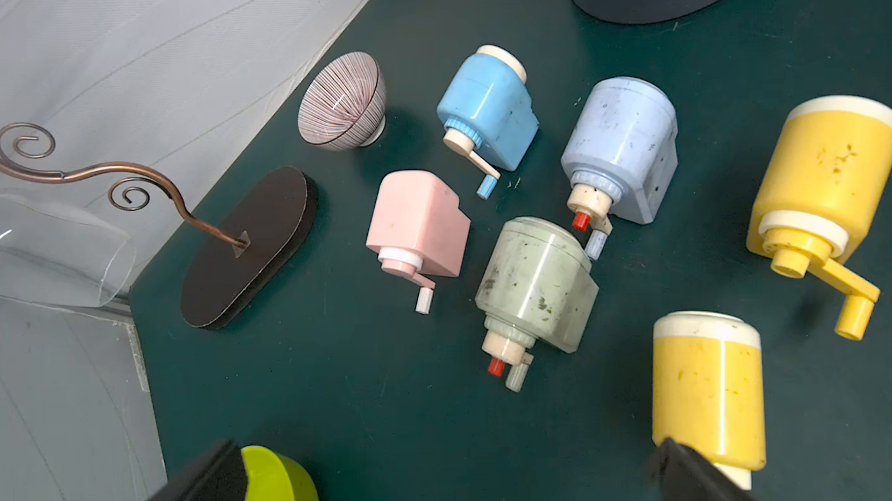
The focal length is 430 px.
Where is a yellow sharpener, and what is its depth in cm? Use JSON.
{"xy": [837, 145], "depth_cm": 20.3}
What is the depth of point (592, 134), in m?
0.264
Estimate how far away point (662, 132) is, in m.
0.263
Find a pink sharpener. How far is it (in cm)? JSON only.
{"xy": [420, 225], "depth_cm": 32.1}
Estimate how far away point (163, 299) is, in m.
0.588
